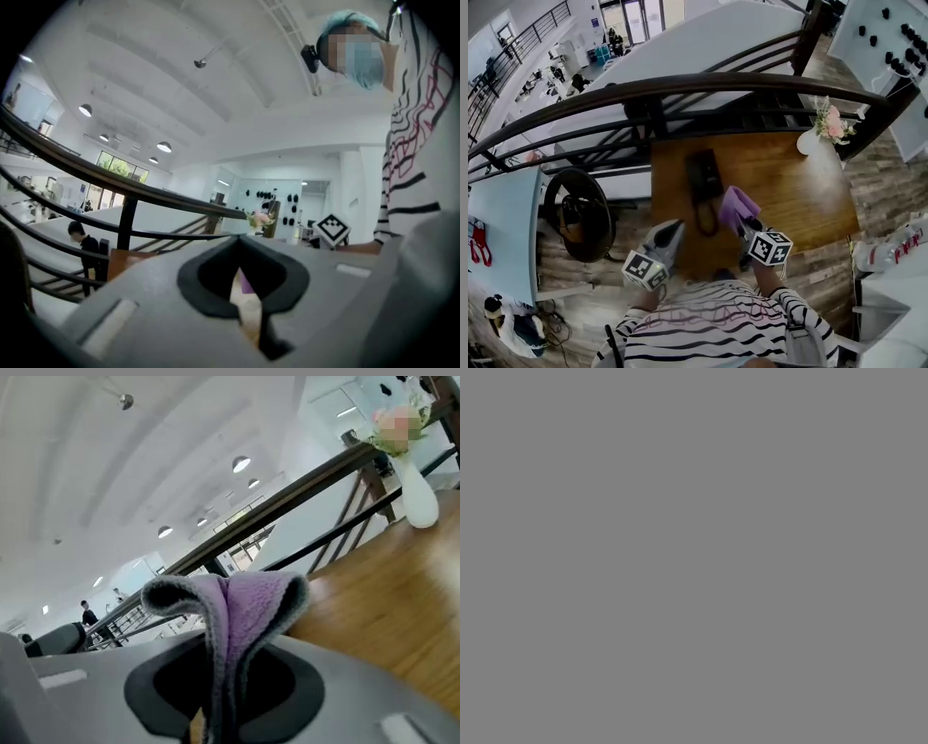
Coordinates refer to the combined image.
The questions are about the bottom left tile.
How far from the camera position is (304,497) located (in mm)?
546

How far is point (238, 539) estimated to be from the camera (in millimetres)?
660

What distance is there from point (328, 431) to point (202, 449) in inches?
140.05

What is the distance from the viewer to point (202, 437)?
3671 millimetres

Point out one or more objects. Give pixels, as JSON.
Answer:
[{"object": "vase", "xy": [415, 501]}, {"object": "cloth", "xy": [237, 603]}]

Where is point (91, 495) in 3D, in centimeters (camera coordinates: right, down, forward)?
(-382.8, -178.1, 319.1)

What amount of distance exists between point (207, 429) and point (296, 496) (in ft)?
15.059

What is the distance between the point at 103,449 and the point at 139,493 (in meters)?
2.082

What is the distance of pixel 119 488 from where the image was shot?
373.0 centimetres

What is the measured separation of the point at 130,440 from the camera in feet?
8.667

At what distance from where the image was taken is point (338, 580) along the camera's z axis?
0.443 m

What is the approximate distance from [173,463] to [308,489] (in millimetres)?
4941

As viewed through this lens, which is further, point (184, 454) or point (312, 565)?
point (184, 454)

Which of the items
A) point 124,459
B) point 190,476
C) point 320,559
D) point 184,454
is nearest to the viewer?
point 320,559

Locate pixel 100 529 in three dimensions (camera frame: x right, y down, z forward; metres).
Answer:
(-4.569, -1.058, 4.440)

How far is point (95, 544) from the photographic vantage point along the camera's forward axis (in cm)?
450.0

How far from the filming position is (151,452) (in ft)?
10.883

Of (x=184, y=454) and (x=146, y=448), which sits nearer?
(x=146, y=448)
